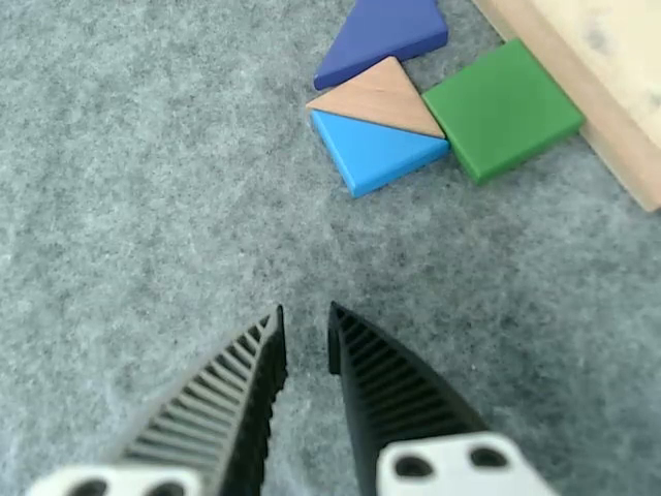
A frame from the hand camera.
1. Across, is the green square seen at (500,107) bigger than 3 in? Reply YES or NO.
NO.
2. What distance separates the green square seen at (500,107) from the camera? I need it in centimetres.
14.6 cm.
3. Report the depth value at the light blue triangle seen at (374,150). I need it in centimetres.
15.1 cm.
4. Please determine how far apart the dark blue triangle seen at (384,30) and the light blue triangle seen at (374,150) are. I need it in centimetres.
4.5 cm.
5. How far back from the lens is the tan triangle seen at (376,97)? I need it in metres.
0.155 m.
